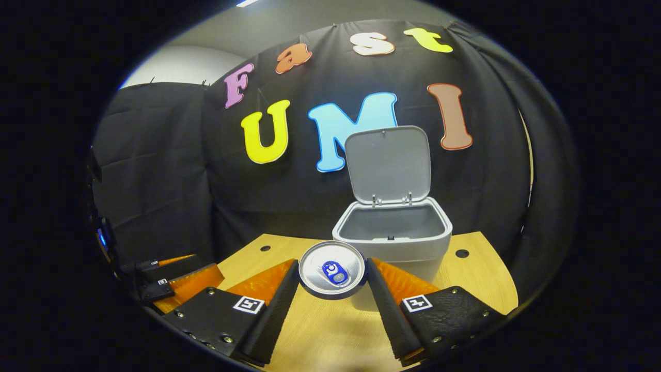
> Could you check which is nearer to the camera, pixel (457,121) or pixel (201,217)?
pixel (457,121)
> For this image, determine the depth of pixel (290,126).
62.9 centimetres
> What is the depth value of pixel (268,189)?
75.0 centimetres
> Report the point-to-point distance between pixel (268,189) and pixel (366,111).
58.2 centimetres
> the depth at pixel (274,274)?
10.9 centimetres
